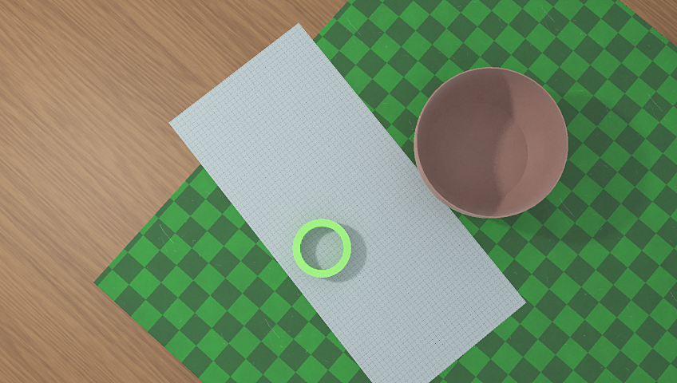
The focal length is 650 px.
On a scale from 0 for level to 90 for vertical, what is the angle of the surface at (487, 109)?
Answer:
0 deg
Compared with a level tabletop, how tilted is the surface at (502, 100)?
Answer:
60 deg
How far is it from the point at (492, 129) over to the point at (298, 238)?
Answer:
0.40m
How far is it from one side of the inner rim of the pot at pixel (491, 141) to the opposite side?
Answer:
0.24m
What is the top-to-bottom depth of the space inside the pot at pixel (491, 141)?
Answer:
0.11m
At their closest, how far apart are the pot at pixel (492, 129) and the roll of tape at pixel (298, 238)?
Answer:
0.16m
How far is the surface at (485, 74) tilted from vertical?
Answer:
4 deg
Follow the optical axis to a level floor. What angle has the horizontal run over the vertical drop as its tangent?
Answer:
5 deg
